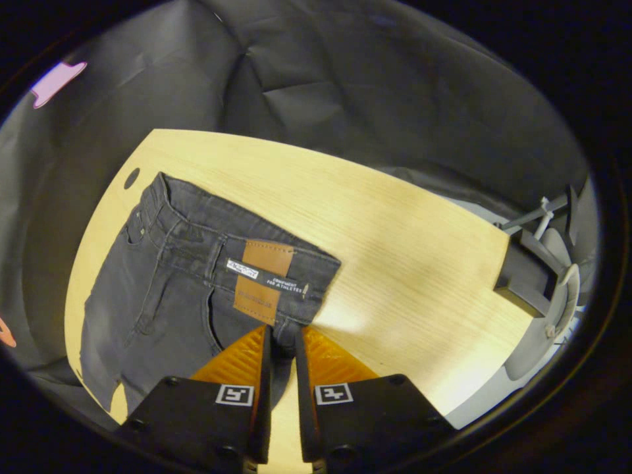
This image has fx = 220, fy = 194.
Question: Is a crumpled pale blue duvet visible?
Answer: No

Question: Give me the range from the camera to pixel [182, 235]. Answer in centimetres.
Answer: About 18.6 cm

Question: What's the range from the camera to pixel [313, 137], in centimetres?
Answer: About 85.6 cm

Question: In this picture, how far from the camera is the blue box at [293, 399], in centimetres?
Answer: Not in this picture

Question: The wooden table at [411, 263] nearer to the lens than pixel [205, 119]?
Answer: Yes

